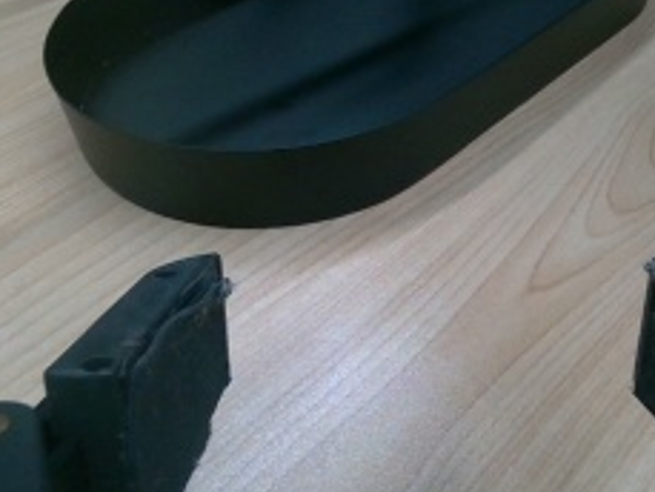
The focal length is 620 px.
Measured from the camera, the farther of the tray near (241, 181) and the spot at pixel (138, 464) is the tray near (241, 181).
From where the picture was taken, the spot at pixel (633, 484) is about 0.13 m away.
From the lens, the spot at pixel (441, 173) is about 0.21 m away.
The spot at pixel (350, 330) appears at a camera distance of 0.17 m.
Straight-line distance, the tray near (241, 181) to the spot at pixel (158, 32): 0.13 m.
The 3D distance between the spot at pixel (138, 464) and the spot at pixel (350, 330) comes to 0.10 m.
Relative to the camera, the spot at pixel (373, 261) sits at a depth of 0.18 m.
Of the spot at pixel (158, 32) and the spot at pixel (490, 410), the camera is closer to the spot at pixel (490, 410).
